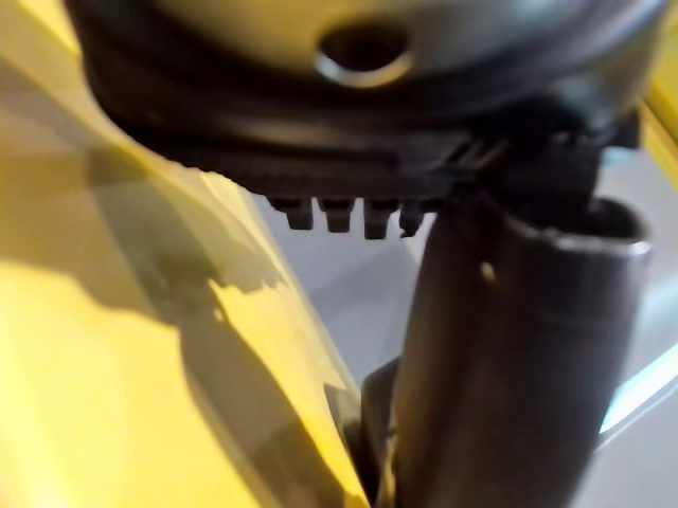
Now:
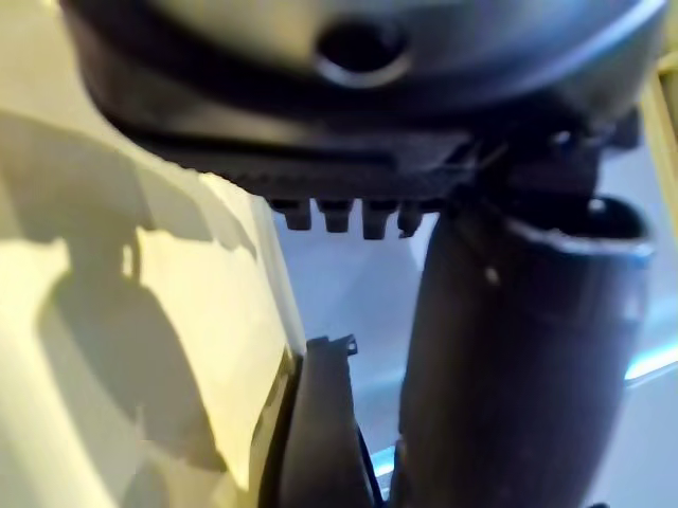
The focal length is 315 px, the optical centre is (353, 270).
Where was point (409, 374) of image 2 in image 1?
on the gripper
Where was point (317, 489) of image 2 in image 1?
out of view
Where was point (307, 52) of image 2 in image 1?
moved
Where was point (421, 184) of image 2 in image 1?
on the gripper
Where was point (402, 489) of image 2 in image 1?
on the gripper
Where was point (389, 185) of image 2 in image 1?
on the gripper
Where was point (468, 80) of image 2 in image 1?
on the gripper
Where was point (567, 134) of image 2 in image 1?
on the gripper
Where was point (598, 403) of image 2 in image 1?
on the gripper
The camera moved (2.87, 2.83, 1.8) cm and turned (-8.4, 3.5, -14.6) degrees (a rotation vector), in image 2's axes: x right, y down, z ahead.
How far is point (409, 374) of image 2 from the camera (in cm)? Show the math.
In image 1: it moves with the camera, so can't triangulate
Depth ≈ 7.5 cm
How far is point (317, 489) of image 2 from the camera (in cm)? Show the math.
In image 1: out of view, so can't triangulate
Depth ≈ 10.7 cm
